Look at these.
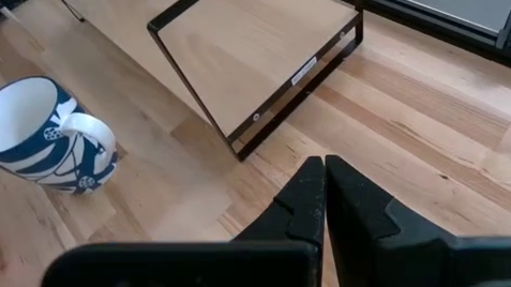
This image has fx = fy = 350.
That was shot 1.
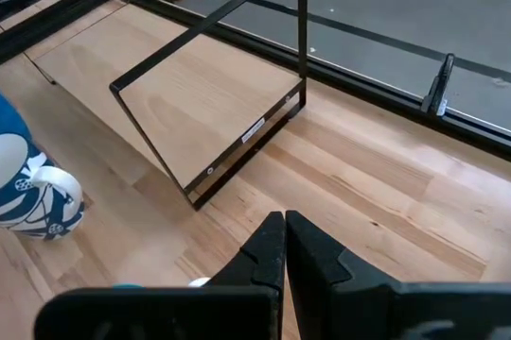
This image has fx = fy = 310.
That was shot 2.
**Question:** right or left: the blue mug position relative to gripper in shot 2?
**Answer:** left

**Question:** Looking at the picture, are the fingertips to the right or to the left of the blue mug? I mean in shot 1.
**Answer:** right

